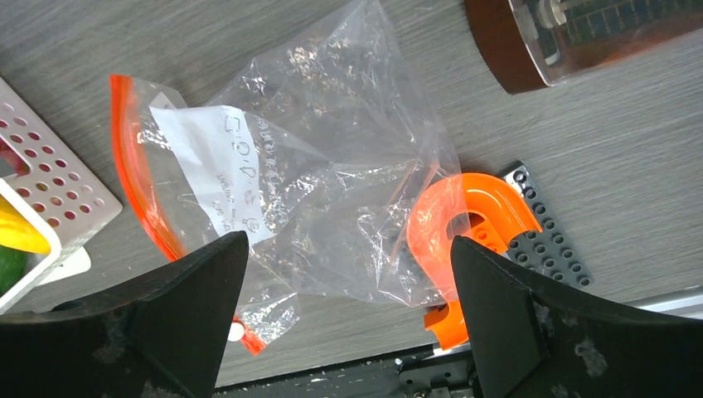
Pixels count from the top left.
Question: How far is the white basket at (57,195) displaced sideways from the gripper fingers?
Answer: Left by 23.2cm.

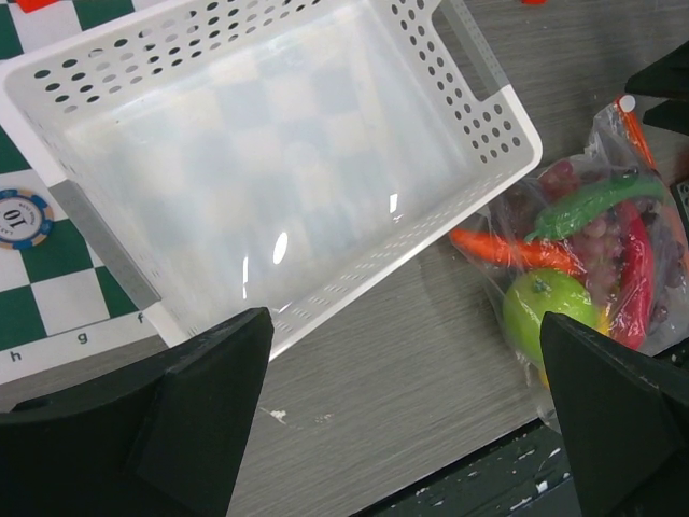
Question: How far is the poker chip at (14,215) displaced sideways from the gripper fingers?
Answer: Left by 25.6cm.

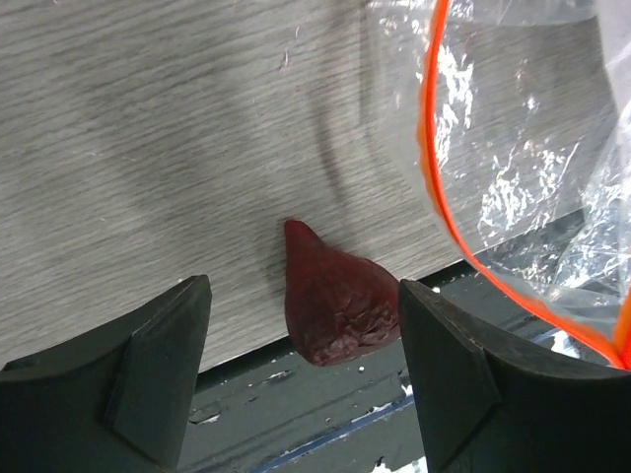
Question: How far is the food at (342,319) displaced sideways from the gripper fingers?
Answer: Right by 1.5cm.

